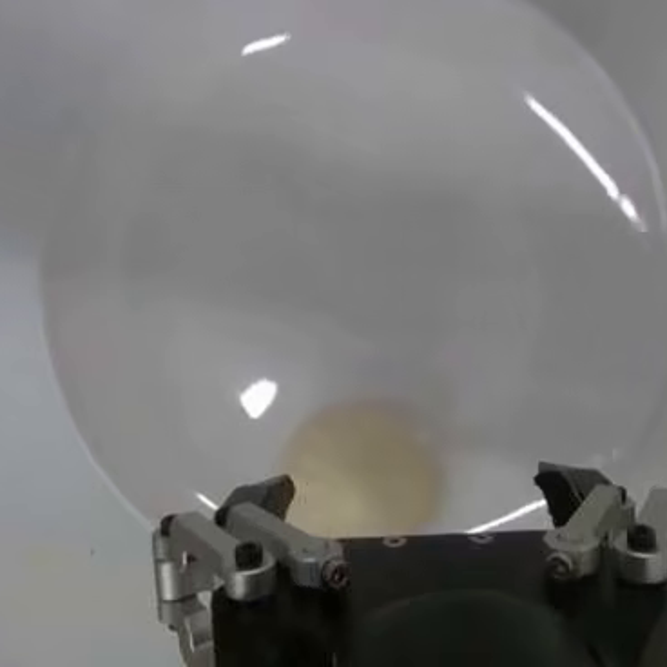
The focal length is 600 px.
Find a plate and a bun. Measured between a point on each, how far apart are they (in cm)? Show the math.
Plate: pixel (363, 218), depth ≈ 30.9 cm
Bun: pixel (363, 468), depth ≈ 30.7 cm
Gap across the image ≈ 12.9 cm
Depth gap = 30.9 - 30.7 = 0.2 cm
Distance = sqrt(gap across the image^2 + depth gap^2) = sqrt(12.9^2 + 0.2^2) = 12.9 cm
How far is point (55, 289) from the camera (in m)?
0.290
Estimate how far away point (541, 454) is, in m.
0.321
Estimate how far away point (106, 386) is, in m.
0.297
